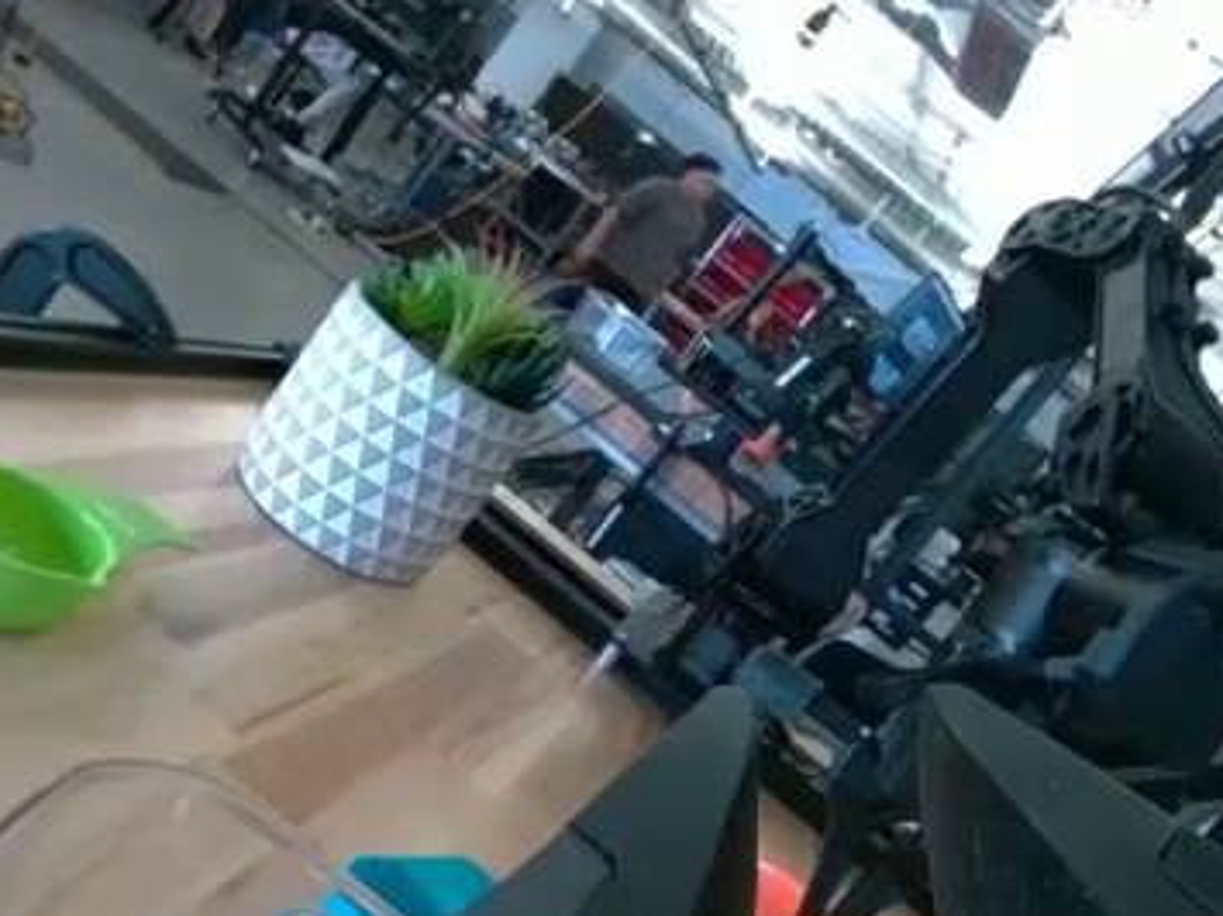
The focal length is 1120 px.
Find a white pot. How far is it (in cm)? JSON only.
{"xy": [384, 449], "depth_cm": 59.8}
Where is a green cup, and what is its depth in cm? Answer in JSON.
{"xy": [25, 573], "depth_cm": 37.5}
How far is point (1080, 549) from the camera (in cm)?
45.2
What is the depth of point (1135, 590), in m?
0.41
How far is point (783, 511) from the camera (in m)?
0.77
